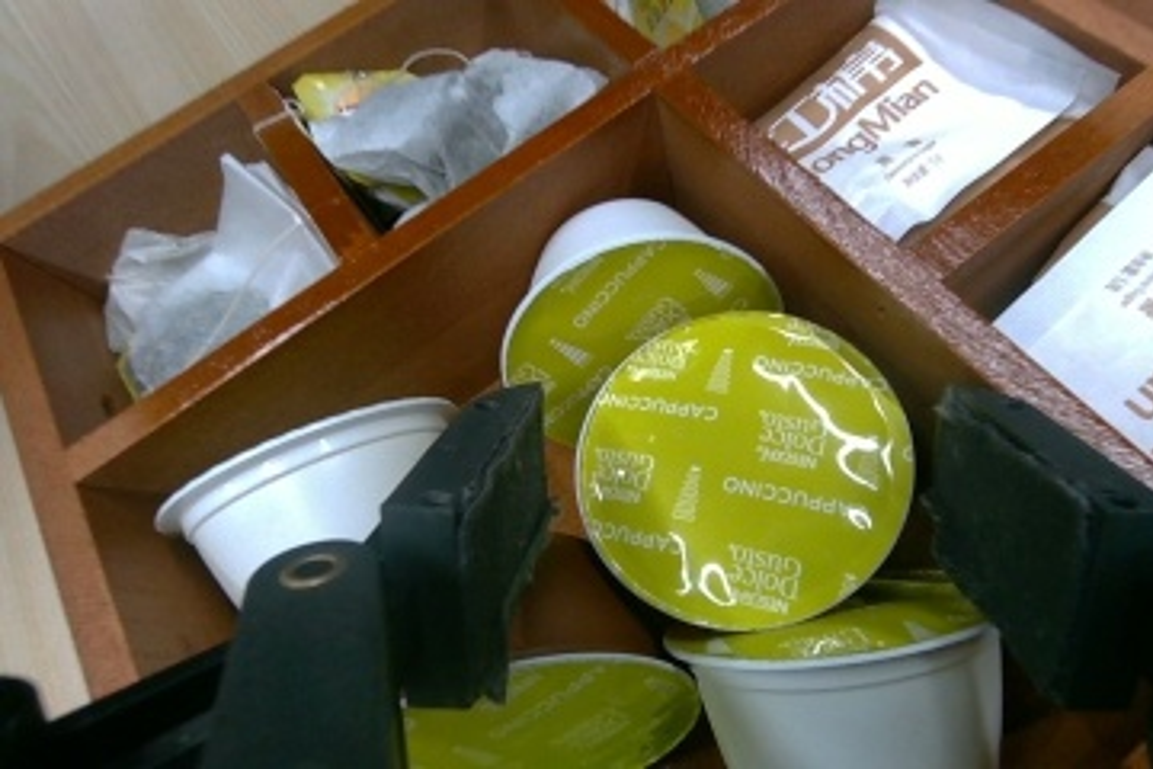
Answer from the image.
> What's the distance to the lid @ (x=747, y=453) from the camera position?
I'd say 108 mm.
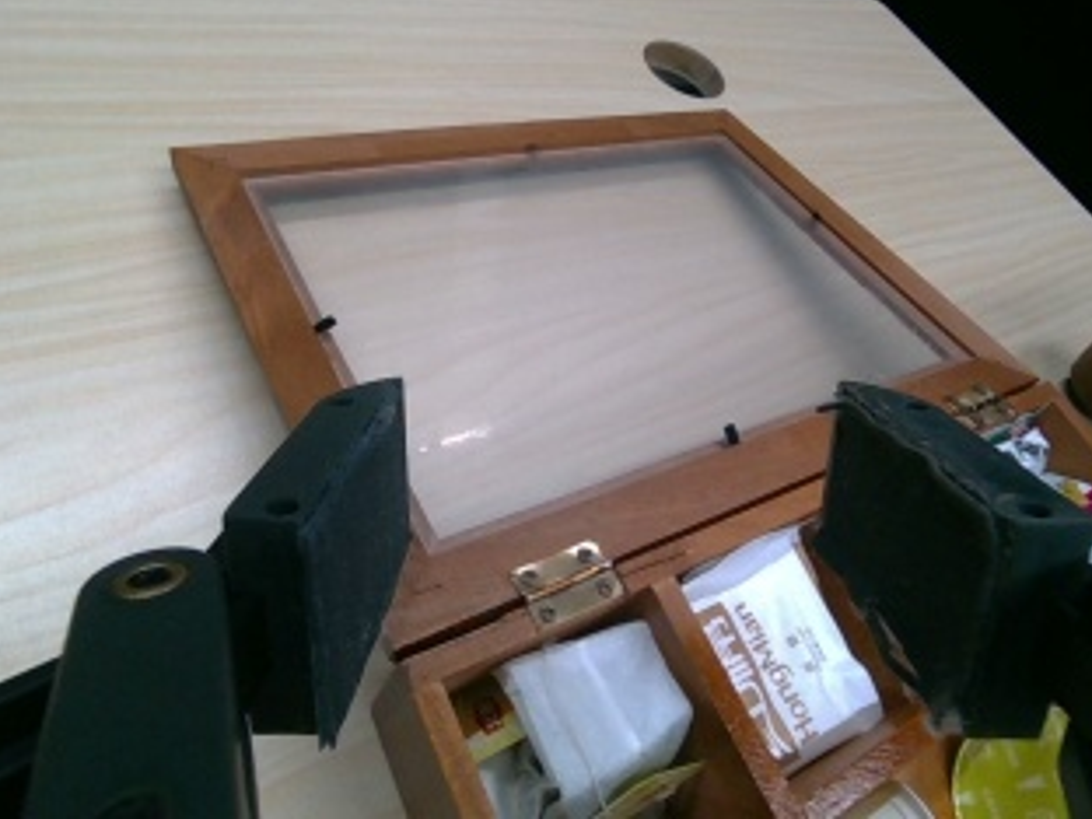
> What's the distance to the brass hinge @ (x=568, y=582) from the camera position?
I'd say 176 mm.
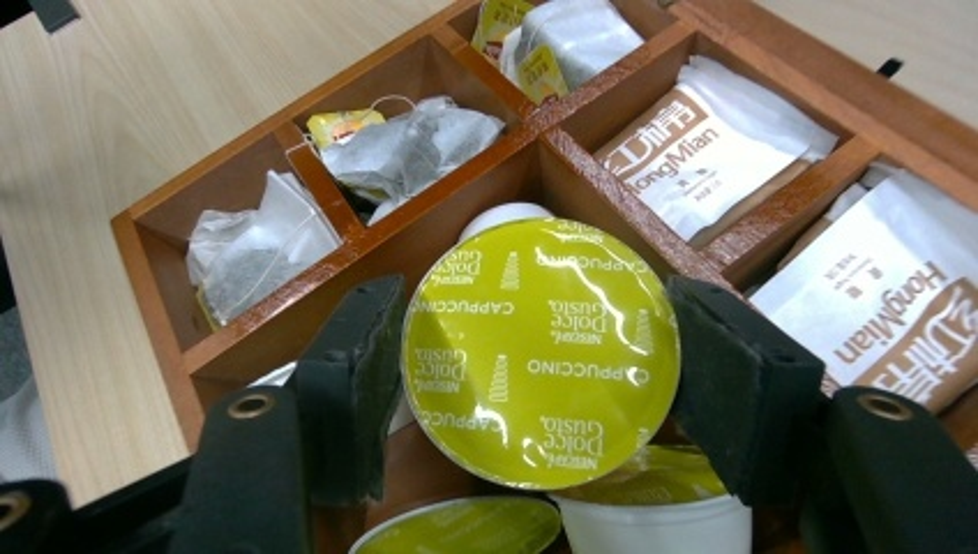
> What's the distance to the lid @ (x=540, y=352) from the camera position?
I'd say 80 mm.
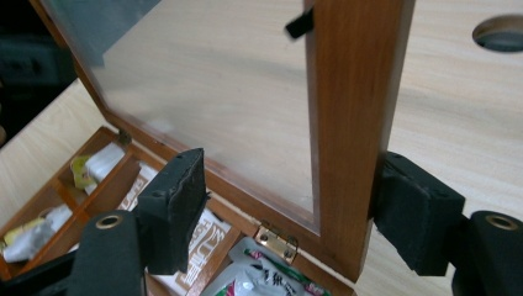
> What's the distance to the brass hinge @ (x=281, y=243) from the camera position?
I'd say 140 mm.
